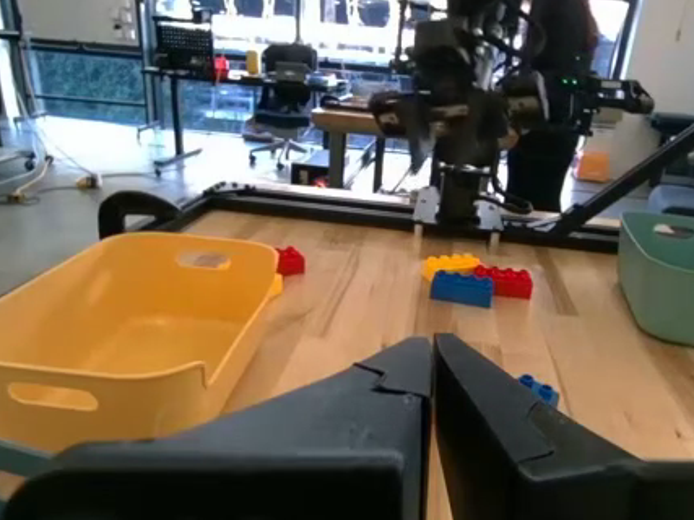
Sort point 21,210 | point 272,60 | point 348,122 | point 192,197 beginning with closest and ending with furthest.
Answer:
point 192,197
point 348,122
point 21,210
point 272,60

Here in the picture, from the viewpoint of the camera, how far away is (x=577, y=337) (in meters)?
0.487

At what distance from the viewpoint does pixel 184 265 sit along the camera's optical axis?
46.0 cm

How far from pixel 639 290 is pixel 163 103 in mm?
4783

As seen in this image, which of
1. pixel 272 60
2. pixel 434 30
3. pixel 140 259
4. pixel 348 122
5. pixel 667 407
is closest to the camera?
pixel 667 407

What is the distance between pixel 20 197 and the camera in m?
3.374

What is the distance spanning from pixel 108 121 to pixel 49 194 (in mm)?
1554

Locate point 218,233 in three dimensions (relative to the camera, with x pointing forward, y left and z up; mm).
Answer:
(697, 166, 35)

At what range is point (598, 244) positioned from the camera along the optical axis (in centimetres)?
70.6

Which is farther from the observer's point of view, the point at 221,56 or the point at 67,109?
the point at 67,109

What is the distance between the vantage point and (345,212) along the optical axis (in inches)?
30.13

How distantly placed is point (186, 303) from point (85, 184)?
360.7 centimetres

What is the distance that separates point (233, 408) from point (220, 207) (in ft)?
1.543

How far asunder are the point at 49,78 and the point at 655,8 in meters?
5.094

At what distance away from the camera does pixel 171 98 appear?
442.7 cm

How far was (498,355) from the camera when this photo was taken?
45.3cm

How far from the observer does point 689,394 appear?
1.333 ft

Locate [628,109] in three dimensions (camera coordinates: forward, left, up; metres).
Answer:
(1.703, -0.943, 0.504)

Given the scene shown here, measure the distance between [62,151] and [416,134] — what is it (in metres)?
4.302

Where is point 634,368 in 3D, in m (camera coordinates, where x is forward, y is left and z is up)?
(0.442, -0.252, -0.095)

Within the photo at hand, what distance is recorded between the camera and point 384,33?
4.074 meters

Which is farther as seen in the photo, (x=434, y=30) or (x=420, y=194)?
(x=420, y=194)
